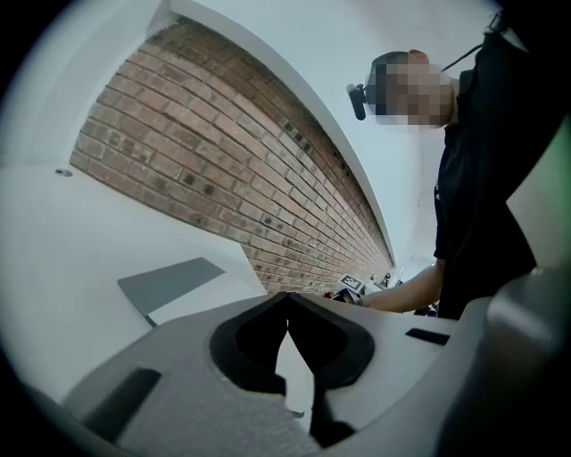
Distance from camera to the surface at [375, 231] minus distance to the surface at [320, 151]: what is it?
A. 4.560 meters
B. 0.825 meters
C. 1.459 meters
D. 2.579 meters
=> B
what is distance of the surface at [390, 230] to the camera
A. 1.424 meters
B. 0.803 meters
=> A
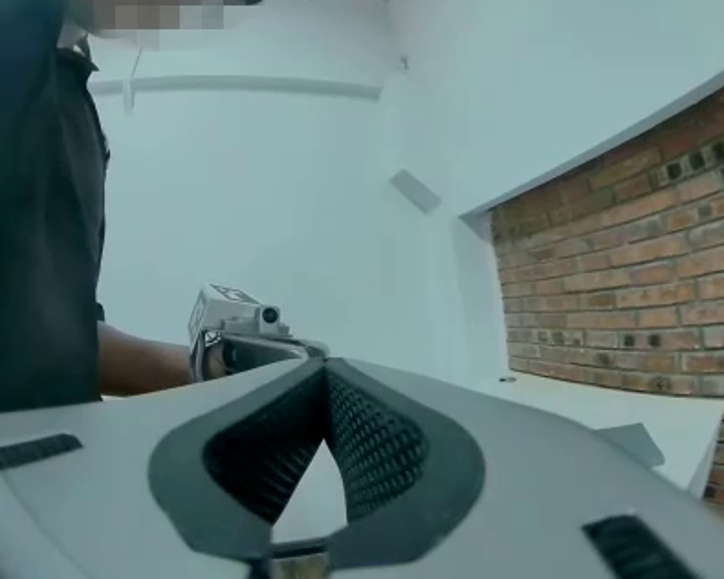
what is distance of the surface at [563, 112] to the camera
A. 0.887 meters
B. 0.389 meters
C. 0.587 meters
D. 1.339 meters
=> C
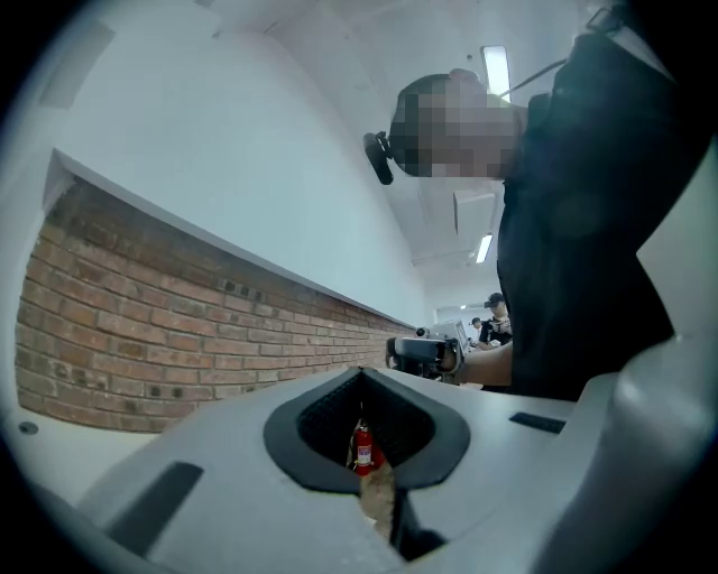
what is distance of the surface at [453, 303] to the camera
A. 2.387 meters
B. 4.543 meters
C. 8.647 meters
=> B
